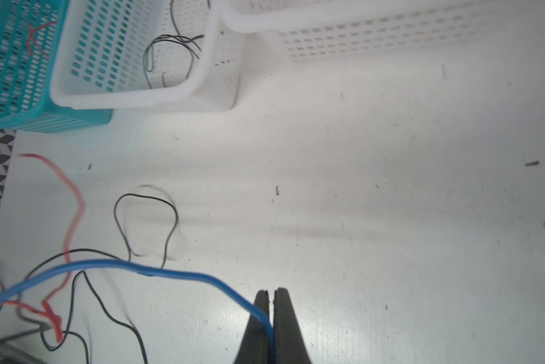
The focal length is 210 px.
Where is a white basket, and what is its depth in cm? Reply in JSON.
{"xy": [315, 22], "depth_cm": 17.3}
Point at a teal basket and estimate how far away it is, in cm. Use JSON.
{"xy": [11, 103], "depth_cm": 44.2}
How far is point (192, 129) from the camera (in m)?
0.335
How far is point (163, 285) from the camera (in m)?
0.295
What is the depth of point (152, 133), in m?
0.373
